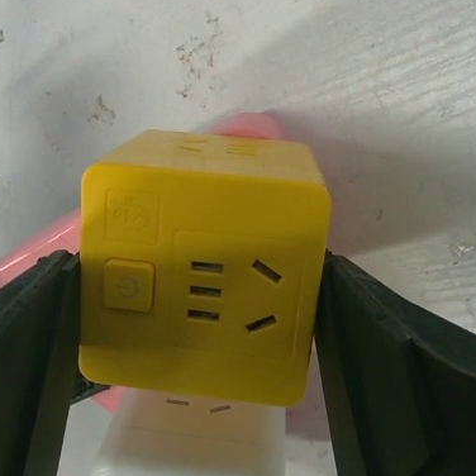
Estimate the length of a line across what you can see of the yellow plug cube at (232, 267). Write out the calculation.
True size ≈ 5.7 cm
Opposite edges: (80, 250), (319, 277)
Size in pixels = √((319 - 80)² + (277 - 250)²) = 241 px
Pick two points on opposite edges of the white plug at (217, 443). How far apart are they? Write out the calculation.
True size ≈ 5.7 cm
Opposite edges: (103, 443), (284, 443)
Size in pixels = 284 - 103 = 181 px
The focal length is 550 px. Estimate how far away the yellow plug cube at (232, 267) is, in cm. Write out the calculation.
Depth = focal length · true size / size in pixels = 550 · 5.7 / 241 = 13.0 cm
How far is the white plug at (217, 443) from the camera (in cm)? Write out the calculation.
Depth = focal length · true size / size in pixels = 550 · 5.7 / 181 = 17.3 cm
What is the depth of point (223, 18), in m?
0.220
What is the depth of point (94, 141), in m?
0.284
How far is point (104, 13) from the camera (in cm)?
26.2
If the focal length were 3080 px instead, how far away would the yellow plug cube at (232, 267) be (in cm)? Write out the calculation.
Depth = focal length · true size / size in pixels = 3080 · 5.7 / 241 = 72.8 cm
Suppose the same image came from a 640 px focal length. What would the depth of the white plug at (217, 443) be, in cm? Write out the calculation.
Depth = focal length · true size / size in pixels = 640 · 5.7 / 181 = 20.2 cm
